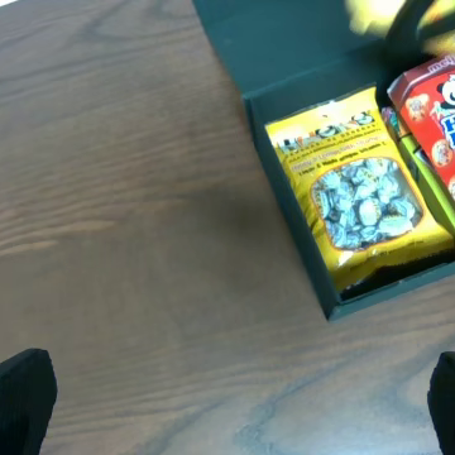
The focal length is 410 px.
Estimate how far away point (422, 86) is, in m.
0.32
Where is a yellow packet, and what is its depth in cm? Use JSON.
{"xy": [377, 231], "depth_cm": 32.8}
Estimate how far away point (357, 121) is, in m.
0.37
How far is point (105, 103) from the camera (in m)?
0.45
